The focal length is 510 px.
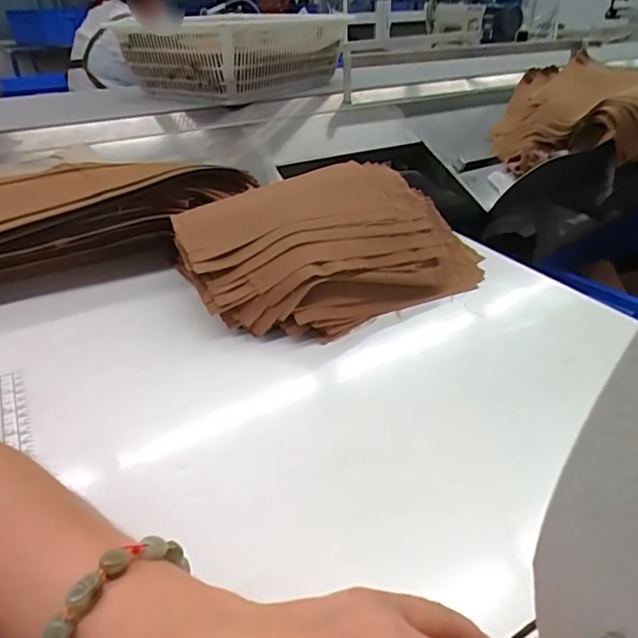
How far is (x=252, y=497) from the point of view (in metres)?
0.514

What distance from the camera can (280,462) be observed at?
0.508m

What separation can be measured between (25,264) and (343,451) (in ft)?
1.186

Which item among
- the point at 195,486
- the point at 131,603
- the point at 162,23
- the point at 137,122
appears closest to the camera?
the point at 131,603

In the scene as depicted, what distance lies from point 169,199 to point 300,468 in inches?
12.47

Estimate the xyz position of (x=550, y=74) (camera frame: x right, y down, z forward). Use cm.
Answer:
(51.5, -54.2, 113.6)

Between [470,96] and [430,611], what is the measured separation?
124.3 cm

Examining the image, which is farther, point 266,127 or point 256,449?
point 266,127

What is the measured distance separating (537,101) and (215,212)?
0.850 m

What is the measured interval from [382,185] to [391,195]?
0.016m

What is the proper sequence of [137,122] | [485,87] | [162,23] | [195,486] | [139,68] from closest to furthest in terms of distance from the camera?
[195,486]
[137,122]
[139,68]
[485,87]
[162,23]

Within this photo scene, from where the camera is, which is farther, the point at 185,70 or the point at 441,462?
the point at 185,70

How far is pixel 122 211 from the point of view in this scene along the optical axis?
0.538m

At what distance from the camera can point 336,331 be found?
450mm

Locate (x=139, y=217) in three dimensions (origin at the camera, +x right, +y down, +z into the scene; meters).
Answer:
(-0.184, -0.104, 0.525)

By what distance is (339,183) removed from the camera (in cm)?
52.6

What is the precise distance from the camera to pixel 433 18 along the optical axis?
2392 mm

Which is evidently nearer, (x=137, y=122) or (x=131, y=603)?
(x=131, y=603)

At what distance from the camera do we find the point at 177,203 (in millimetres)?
562

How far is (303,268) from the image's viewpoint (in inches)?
17.41

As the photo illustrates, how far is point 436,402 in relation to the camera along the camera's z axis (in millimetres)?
486

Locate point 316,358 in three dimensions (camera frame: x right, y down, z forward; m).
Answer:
(-0.002, 0.035, 0.449)

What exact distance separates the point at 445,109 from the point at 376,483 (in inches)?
37.48
